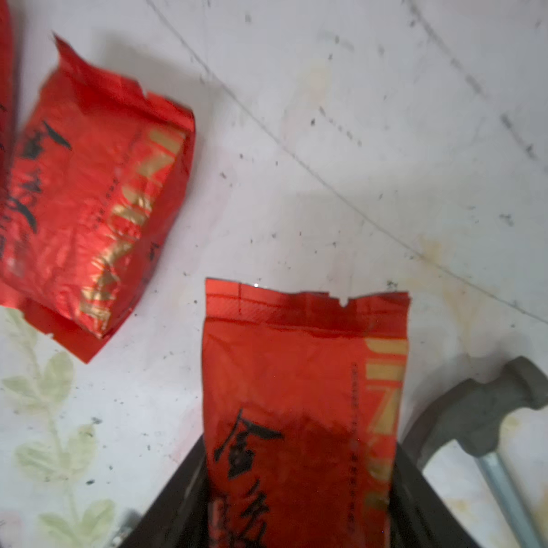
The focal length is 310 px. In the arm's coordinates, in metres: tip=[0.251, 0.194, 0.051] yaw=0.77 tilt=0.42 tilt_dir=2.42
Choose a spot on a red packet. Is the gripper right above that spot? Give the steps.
Red packet: at (300, 409)
Going straight down, the gripper lands at: (293, 443)
Error right in the picture: about 0.002 m
Error up in the picture: about 0.025 m
Picture right, in the arm's axes = (cos(yaw), sin(yaw)) = (cos(0.77), sin(0.77)) = (0.718, 0.696)
Picture up, in the arm's axes = (-sin(yaw), cos(yaw)) = (-0.696, 0.718)
Move = error right * picture right + error up * picture up = 0.002 * (0.718, 0.696) + 0.025 * (-0.696, 0.718) = (-0.016, 0.019) m
Goal = tip + move = (0.251, 0.194) + (-0.016, 0.019) = (0.235, 0.213) m
Distance to move = sqrt((-0.016)^2 + 0.019^2) = 0.025 m
Lined up (within 0.02 m)? 0.025 >= 0.02, so no
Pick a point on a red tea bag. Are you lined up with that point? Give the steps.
Red tea bag: at (90, 200)
Going straight down, the gripper lands at: (293, 443)
Error right in the picture: about -0.069 m
Error up in the picture: about 0.071 m
Picture right, in the arm's axes = (cos(yaw), sin(yaw)) = (cos(0.77), sin(0.77)) = (0.718, 0.696)
Picture up, in the arm's axes = (-sin(yaw), cos(yaw)) = (-0.696, 0.718)
Move = error right * picture right + error up * picture up = -0.069 * (0.718, 0.696) + 0.071 * (-0.696, 0.718) = (-0.099, 0.003) m
Goal = tip + move = (0.251, 0.194) + (-0.099, 0.003) = (0.152, 0.197) m
Distance to move = sqrt((-0.099)^2 + 0.003^2) = 0.099 m
Lined up (within 0.02 m)? 0.099 >= 0.02, so no
